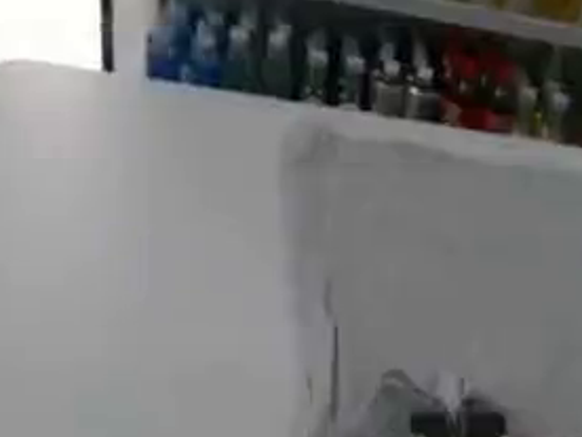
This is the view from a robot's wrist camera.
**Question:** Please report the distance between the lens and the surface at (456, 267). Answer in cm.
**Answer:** About 43.8 centimetres.

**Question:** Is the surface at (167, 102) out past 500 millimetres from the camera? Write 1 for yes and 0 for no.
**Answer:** 1

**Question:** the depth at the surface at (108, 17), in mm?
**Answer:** About 1275 millimetres.

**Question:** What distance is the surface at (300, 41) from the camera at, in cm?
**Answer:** About 143.1 centimetres.

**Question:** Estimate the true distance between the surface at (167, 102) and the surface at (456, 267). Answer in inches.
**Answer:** About 11.2 inches.

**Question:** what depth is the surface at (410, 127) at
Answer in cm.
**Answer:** About 62.1 centimetres.

